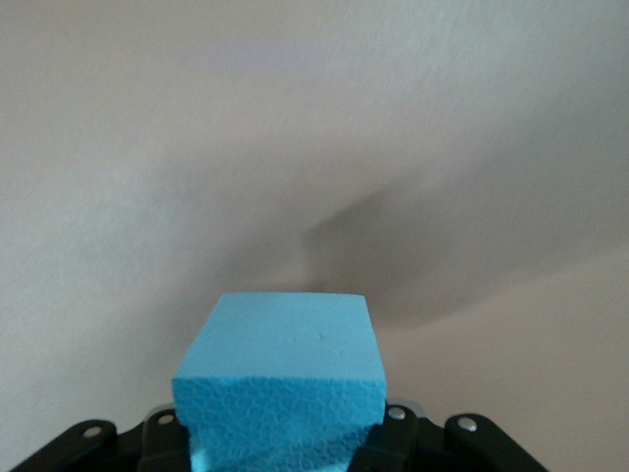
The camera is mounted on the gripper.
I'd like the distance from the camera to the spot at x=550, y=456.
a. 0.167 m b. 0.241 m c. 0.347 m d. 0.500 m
b
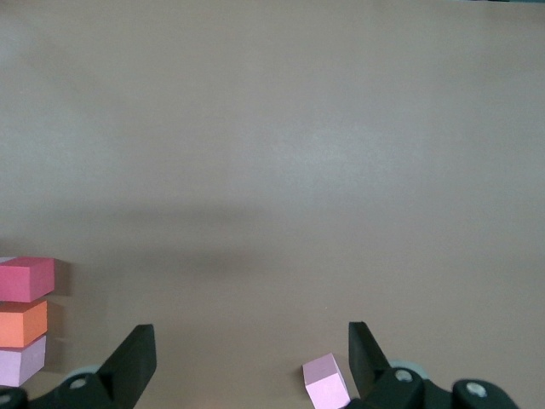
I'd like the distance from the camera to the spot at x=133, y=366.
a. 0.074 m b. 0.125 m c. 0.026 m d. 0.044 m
b
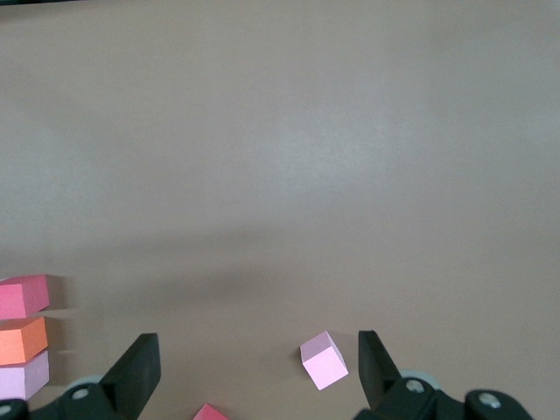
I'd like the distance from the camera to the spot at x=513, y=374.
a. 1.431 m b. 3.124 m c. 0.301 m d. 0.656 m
d
